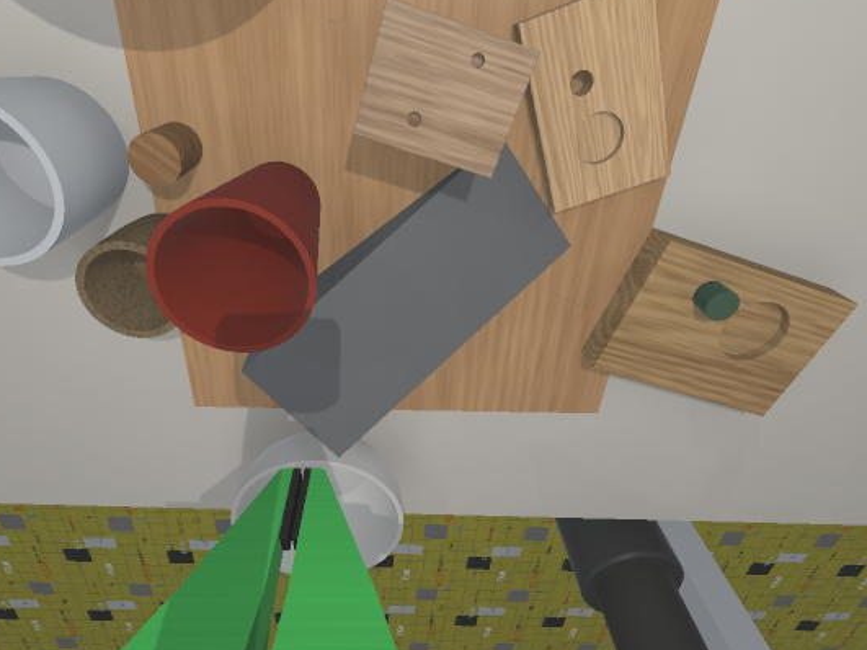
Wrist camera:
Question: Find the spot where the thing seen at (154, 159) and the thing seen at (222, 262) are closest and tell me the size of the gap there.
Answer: 0.021 m

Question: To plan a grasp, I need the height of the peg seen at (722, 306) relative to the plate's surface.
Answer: 0.015 m

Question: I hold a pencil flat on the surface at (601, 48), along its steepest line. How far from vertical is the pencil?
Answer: 90 deg

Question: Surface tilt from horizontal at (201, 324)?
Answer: 84 deg

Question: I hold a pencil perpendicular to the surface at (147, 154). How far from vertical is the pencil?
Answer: 0 deg

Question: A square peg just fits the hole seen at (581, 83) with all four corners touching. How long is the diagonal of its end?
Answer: 0.012 m

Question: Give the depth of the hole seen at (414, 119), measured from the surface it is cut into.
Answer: 0.004 m

